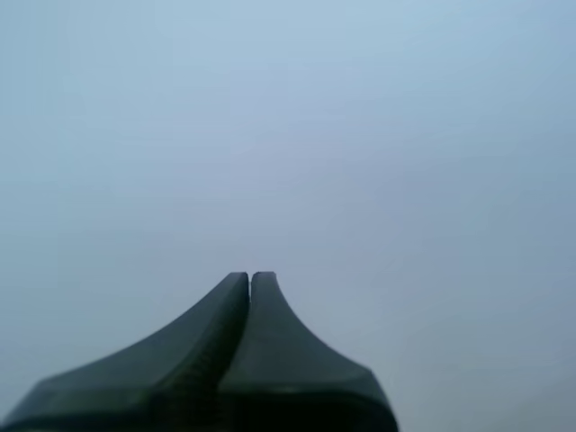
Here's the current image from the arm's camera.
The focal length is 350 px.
In camera coordinates, the spot at 364,220 has a depth of 0.306 meters.
When the spot at 436,304 and the spot at 41,111 are compared by camera distance, the farther is the spot at 436,304.
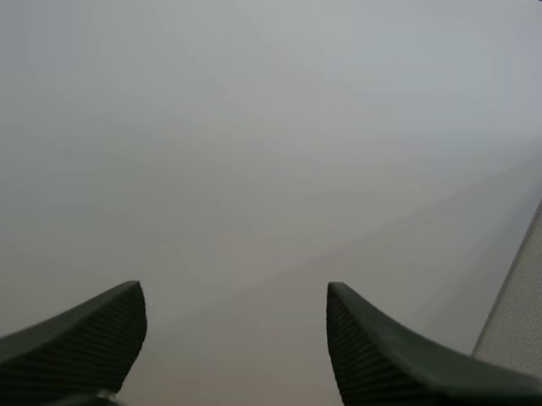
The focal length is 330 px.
In camera coordinates, the spot at 295,85 has a depth of 0.408 meters.
